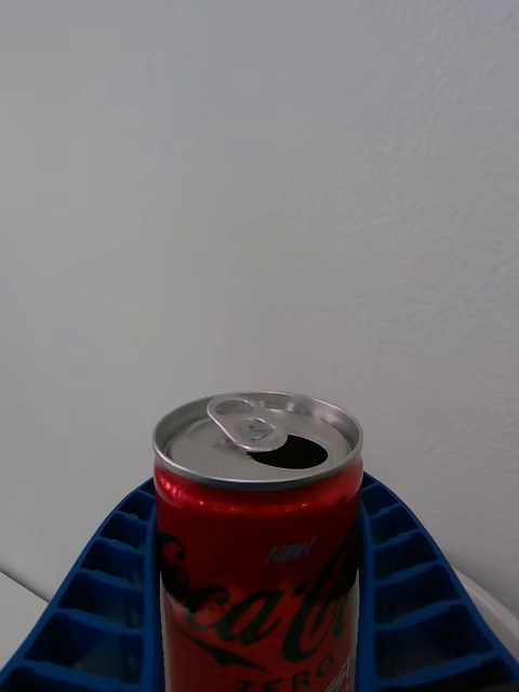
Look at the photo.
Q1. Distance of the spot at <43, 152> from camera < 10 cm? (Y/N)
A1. N

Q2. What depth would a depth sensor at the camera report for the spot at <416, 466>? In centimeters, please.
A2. 24

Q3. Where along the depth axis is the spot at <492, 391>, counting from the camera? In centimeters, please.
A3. 21

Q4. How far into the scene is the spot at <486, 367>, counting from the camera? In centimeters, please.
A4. 21

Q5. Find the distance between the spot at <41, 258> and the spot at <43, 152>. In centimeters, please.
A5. 8

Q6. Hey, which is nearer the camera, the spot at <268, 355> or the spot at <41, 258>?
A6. spot at <268, 355>

